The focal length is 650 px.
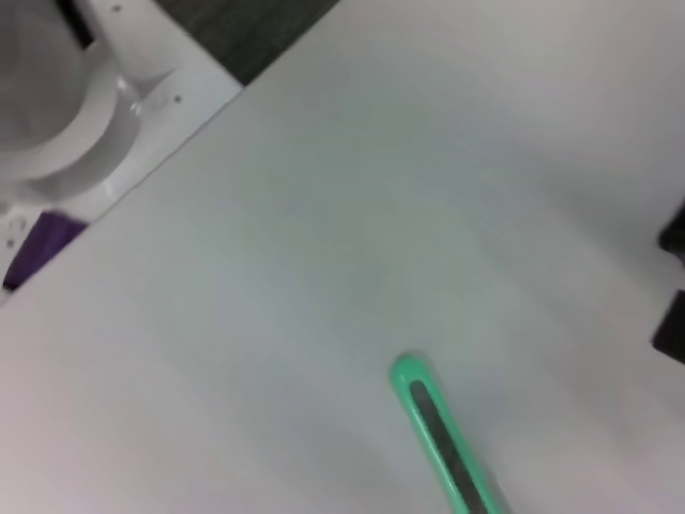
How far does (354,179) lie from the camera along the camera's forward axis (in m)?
0.275

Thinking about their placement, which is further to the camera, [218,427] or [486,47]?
[486,47]

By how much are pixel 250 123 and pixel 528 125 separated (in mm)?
121

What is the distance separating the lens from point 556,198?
0.282 meters

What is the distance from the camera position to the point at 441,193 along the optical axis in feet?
0.910

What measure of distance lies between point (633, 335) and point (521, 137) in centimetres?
9.7

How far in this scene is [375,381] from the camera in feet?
0.853

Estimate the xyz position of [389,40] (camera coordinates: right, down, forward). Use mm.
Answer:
(17, -97, 288)

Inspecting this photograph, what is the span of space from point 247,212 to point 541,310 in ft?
0.423

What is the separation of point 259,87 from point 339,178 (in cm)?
5.2

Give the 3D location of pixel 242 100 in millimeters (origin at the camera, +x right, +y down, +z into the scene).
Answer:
(-45, -67, 276)

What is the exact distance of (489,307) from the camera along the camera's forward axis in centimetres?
27.0

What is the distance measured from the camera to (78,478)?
243 mm

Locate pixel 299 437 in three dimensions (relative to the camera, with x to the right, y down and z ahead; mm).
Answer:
(-20, 70, 253)

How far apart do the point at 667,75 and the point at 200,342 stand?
0.239m

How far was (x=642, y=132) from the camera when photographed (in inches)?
11.51

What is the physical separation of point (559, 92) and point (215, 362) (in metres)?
0.190

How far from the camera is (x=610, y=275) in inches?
10.96

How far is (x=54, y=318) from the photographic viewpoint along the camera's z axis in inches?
9.93

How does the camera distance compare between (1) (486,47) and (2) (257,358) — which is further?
(1) (486,47)
